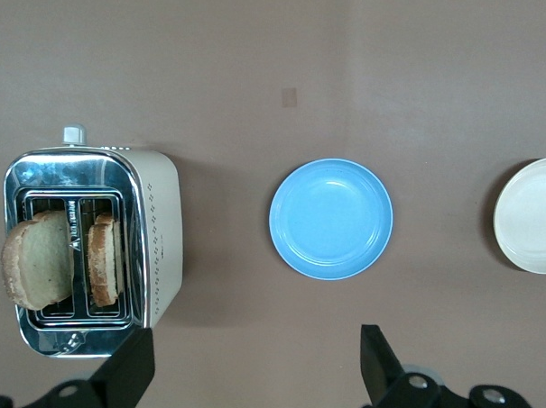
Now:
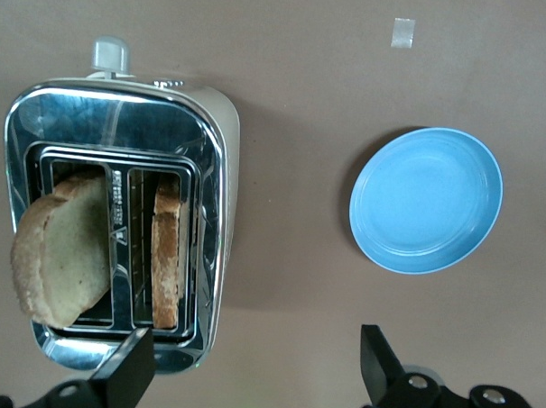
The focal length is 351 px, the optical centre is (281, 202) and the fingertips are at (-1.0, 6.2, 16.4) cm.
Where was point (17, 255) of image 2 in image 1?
[5, 254]
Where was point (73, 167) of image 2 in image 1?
[49, 206]
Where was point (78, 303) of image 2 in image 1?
[48, 295]
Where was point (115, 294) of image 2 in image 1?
[74, 289]
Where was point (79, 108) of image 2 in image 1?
[47, 164]
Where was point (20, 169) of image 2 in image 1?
[12, 206]
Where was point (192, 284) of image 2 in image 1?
[126, 277]
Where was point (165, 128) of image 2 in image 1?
[98, 170]
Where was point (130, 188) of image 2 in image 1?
[81, 212]
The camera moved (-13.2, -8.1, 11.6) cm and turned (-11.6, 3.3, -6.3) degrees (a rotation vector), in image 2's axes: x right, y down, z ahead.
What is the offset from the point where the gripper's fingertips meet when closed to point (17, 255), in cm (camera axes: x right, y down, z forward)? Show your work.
Match in image 1: (5, 254)
Lens distortion: small
Corrected for the turn = (5, 254) rotated by (11.6, -3.3, 6.3) degrees = (-29, 150)
Disparity in y = 150 − 255 = -105 px
Pixels from centre = 150 − 202 = -52 px
Depth = (focal length × move down − pixels from centre × move ahead) / disparity = (351 × (-8.1) − (-52) × 11.6) / (-105) = (-2843.1 − (-603.2)) / (-105) = -2239.9 / (-105) = 21.3 cm
Right of the camera ≈ -16.2 cm
Down from the camera ≈ 3.3 cm
Offset = (right, down, depth) − fingertips = (-16.2, 3.3, 21.3) − (-1.0, 6.2, 16.4) = (-15.2, -2.9, 4.9) cm
Between the fingers? no
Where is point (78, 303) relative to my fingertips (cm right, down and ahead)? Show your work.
Match in image 1: (48, 295)
Lens distortion: small
Corrected for the turn = (48, 295) rotated by (11.6, -3.3, 6.3) degrees = (19, 197)
Disparity in y = 197 − 303 = -106 px
Pixels from centre = 197 − 202 = -5 px
Depth = (focal length × move down − pixels from centre × move ahead) / disparity = (351 × (-8.1) − (-5) × 11.6) / (-106) = (-2843.1 − (-58)) / (-106) = -2785.1 / (-106) = 26.3 cm
Right of the camera ≈ -15.4 cm
Down from the camera ≈ 7.7 cm
Offset = (right, down, depth) − fingertips = (-15.4, 7.7, 26.3) − (-1.0, 6.2, 16.4) = (-14.4, 1.5, 9.9) cm
Between the fingers? no
